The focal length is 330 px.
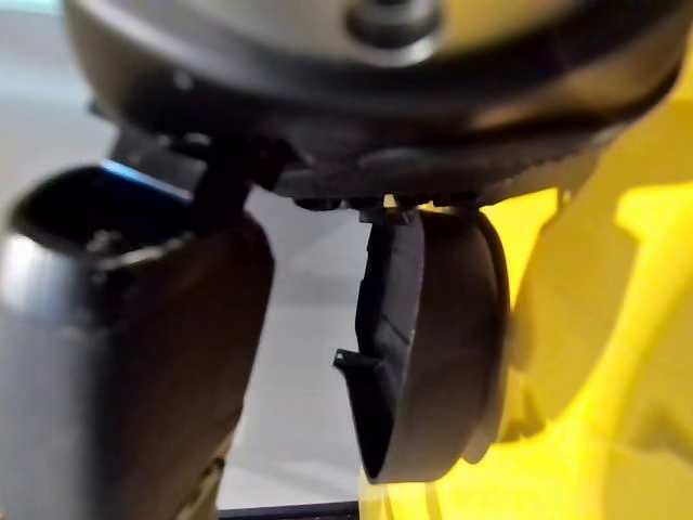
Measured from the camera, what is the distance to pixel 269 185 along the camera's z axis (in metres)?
0.067

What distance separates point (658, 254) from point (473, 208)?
0.062 meters

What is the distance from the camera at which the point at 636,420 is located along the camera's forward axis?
0.078 m

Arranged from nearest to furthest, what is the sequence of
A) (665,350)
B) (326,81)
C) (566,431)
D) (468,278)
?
1. (326,81)
2. (665,350)
3. (566,431)
4. (468,278)

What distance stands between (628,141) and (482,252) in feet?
0.193

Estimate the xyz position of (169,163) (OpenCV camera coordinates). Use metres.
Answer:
(-0.028, -0.016, 0.050)

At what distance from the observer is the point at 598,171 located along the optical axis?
0.091 meters

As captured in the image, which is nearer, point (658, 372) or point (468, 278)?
point (658, 372)

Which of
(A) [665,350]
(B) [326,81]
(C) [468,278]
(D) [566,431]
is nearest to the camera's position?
(B) [326,81]

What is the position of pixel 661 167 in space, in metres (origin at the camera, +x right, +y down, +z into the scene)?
(0.071, -0.023, 0.075)

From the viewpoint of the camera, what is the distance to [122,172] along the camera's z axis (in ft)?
0.161

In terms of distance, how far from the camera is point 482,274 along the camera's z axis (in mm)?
130

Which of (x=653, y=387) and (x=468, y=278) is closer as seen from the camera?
(x=653, y=387)

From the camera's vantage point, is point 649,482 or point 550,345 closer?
point 649,482

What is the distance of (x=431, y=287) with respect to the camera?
0.411ft

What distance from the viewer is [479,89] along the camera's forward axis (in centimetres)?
4.8

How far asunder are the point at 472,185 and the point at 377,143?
2.7 centimetres

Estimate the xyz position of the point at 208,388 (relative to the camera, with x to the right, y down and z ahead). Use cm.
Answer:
(-2.6, 2.2, 5.8)

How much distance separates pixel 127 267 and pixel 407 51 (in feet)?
0.154

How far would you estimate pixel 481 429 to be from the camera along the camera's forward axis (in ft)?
0.441

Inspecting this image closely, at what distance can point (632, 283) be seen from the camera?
0.079 meters

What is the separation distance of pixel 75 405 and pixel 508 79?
0.074m

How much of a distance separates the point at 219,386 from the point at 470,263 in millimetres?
102
